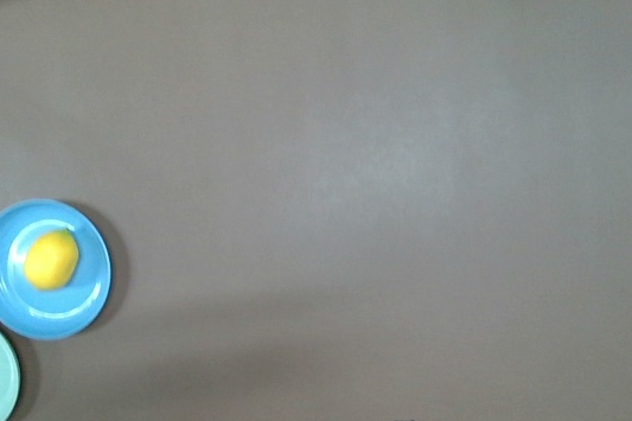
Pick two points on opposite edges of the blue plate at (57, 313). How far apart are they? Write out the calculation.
Real size ≈ 19.8 cm
Edge pixels: (43, 199), (43, 338)
Size in pixels = 338 − 199 = 139 px
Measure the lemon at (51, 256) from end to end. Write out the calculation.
Real size ≈ 8.3 cm
Edge pixels: (41, 289), (61, 230)
Size in pixels = √((61 − 41)² + (289 − 230)²) = 62 px
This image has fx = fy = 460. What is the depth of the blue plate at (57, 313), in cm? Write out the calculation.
Depth = focal length × real size / size in pixels = 460 × 19.8 / 139 = 65.5 cm
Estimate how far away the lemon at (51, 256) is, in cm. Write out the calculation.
Depth = focal length × real size / size in pixels = 460 × 8.3 / 62 = 61.6 cm
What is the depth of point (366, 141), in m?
0.622
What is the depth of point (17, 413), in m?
0.694
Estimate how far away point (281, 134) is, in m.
0.629
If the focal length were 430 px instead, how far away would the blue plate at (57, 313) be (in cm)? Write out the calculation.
Depth = focal length × real size / size in pixels = 430 × 19.8 / 139 = 61.3 cm
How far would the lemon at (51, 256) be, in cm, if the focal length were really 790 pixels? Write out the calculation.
Depth = focal length × real size / size in pixels = 790 × 8.3 / 62 = 105.8 cm
